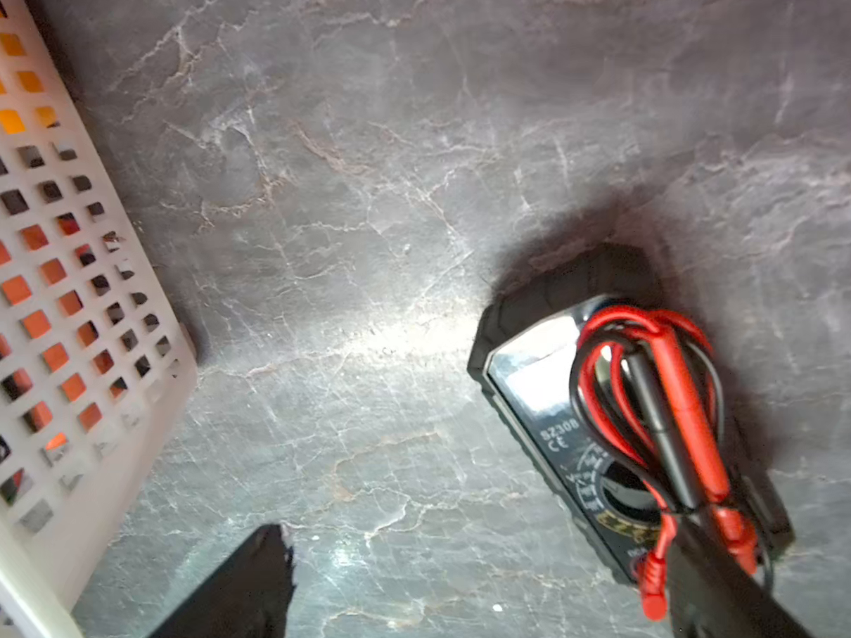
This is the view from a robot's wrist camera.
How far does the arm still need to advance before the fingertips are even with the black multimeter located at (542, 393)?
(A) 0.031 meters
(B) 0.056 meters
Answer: B
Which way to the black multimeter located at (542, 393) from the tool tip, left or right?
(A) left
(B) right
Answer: B
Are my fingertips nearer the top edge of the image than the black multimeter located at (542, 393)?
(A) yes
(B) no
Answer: B
